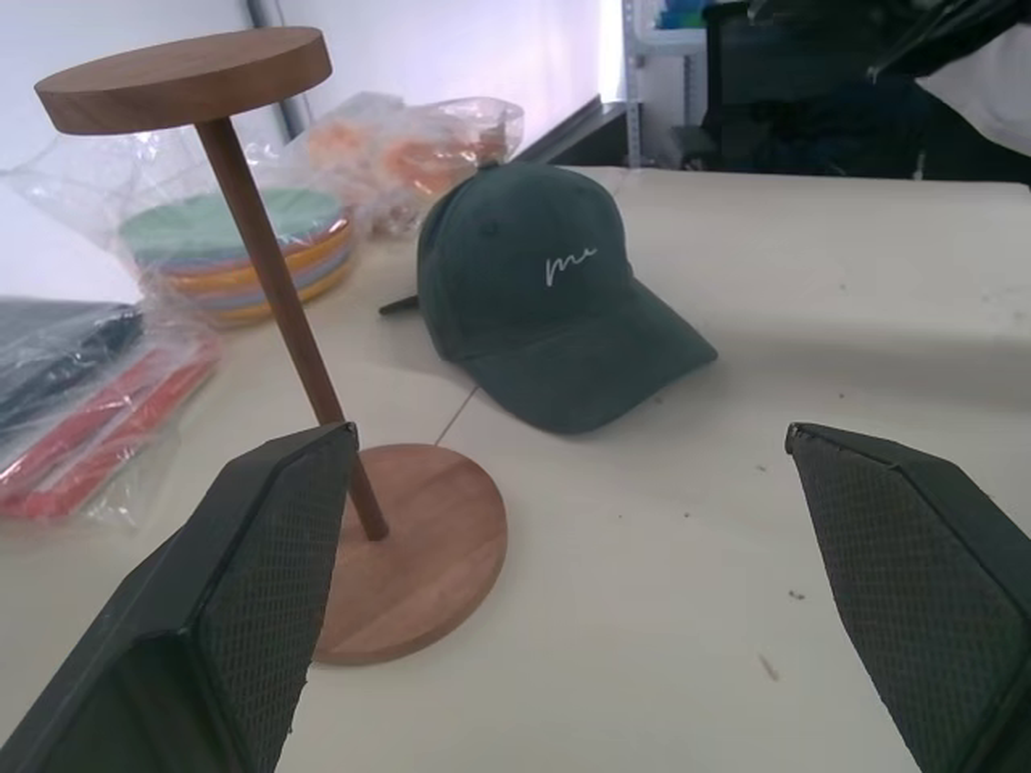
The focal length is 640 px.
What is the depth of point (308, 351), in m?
0.268
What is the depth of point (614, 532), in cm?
34.1
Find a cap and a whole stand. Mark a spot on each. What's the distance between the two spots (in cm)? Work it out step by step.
Cap: pixel (548, 300), depth ≈ 44.5 cm
Whole stand: pixel (287, 303), depth ≈ 25.2 cm
Gap across the image ≈ 11.6 cm
Depth gap = 44.5 - 25.2 = 19.3 cm
Total distance = √(gap across the image² + depth gap²) = √(11.6² + 19.3²) = 22.5 cm
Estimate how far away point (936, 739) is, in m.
0.069
